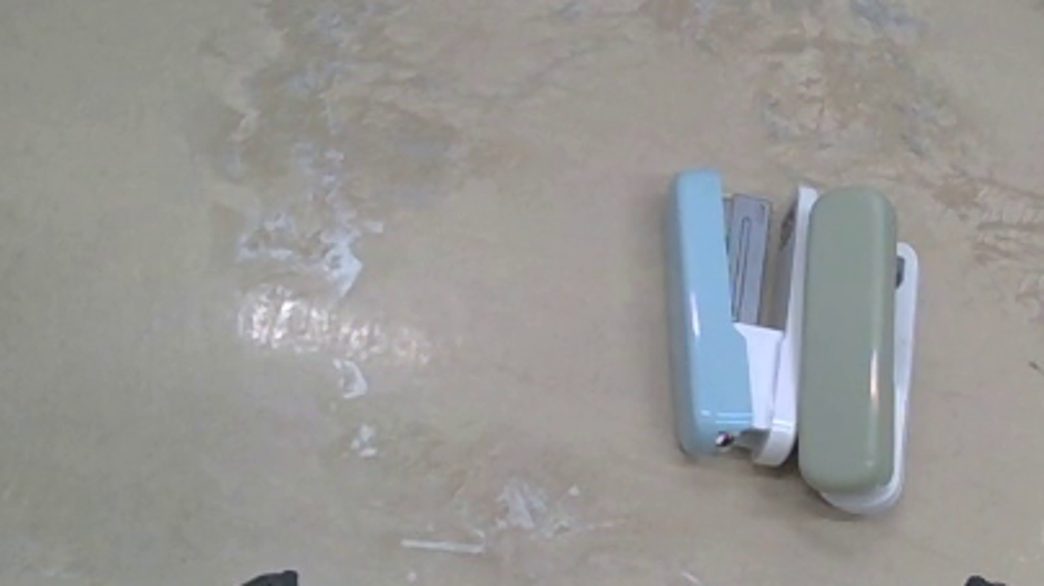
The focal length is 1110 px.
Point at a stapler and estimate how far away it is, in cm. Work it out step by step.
Position in the image: (792, 305)
Endpoints: (776, 465), (797, 192)
Apparent size = sqrt((797 - 776)^2 + (465 - 192)^2) = 274 px
Physical size: about 9.9 cm
Distance from the camera = focal length * physical size / apparent size = 1110 * 9.9 / 274 = 40.1 cm
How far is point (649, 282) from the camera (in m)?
0.409
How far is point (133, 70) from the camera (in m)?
0.389
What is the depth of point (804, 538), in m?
0.390
